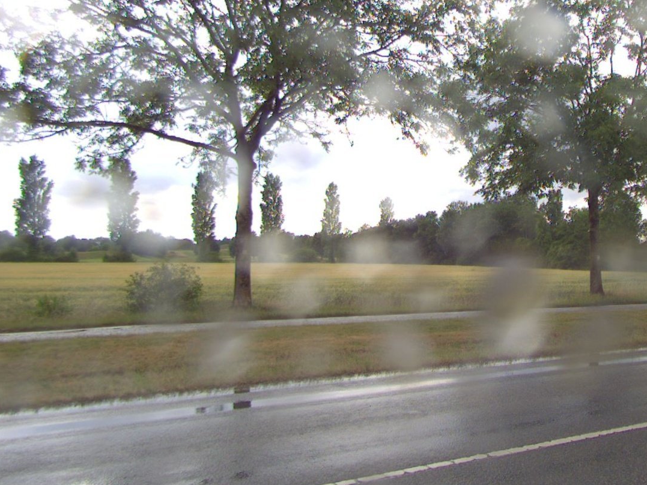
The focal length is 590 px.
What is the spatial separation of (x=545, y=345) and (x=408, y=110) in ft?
18.2

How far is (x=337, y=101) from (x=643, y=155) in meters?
9.71

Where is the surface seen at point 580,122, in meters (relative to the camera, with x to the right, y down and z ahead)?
(7.69, -3.48, 16.77)

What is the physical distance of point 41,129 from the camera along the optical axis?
15.1 m

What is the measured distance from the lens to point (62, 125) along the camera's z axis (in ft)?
44.3

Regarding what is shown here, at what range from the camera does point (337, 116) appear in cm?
1154

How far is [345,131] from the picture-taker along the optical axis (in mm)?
12188

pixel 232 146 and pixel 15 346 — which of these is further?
pixel 232 146

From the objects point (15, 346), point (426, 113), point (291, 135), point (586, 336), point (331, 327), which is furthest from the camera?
point (291, 135)

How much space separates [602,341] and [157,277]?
1168 cm

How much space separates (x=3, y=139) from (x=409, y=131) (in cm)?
873

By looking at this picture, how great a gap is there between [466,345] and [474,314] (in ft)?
14.4

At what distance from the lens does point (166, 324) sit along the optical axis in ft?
44.7

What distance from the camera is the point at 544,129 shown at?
18420 mm

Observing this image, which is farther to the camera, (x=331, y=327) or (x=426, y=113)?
(x=426, y=113)

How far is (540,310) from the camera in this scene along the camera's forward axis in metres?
14.4

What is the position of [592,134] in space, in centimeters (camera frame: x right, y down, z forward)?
(751, -294, 1557)

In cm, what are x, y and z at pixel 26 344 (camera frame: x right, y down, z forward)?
(-467, 158, 1045)

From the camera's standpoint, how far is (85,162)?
61.4ft

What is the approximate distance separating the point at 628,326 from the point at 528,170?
293 inches

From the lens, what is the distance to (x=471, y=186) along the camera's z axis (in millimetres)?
22582

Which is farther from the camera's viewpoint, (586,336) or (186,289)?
(186,289)

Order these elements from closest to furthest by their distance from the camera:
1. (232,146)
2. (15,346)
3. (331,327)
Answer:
(15,346), (331,327), (232,146)
